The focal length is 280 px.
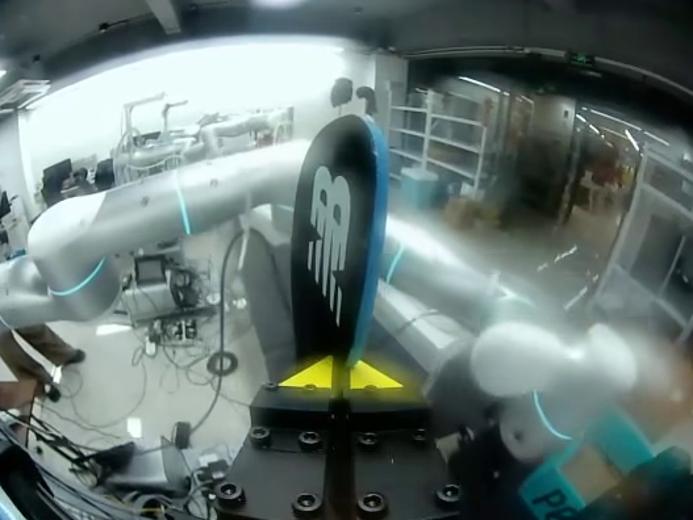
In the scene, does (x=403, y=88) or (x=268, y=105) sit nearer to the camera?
(x=268, y=105)

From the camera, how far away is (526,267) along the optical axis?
2.722 metres

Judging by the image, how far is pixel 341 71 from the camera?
4029mm

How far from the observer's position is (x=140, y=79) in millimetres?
2537

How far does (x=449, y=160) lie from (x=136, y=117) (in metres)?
4.631

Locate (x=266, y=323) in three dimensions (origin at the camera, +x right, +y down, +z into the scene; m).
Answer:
(-0.259, 0.207, 0.858)

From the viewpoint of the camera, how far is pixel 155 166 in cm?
142.1

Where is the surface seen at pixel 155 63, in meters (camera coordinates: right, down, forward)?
(-2.787, -2.856, 2.550)

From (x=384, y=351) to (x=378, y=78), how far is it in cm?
510.5

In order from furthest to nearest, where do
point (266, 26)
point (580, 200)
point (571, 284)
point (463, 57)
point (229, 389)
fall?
point (580, 200)
point (463, 57)
point (266, 26)
point (571, 284)
point (229, 389)

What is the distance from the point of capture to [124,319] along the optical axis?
168.4 cm

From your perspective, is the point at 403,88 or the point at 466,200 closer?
the point at 466,200

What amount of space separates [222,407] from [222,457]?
0.371m

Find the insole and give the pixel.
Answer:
(334,238)

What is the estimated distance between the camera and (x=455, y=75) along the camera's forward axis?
3.935m

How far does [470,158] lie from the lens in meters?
3.526

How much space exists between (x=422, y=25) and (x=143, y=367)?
538.7 cm

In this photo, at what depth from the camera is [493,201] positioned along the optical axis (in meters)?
3.340
